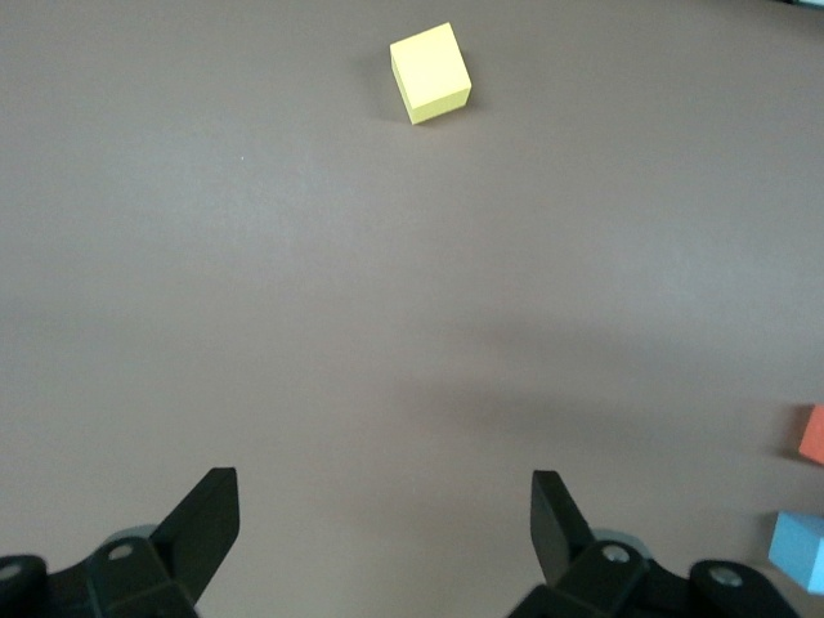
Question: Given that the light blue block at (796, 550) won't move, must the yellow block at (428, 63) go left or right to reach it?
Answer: right

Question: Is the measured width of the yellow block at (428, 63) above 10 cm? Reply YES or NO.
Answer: NO

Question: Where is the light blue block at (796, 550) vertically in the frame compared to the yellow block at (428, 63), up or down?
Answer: down

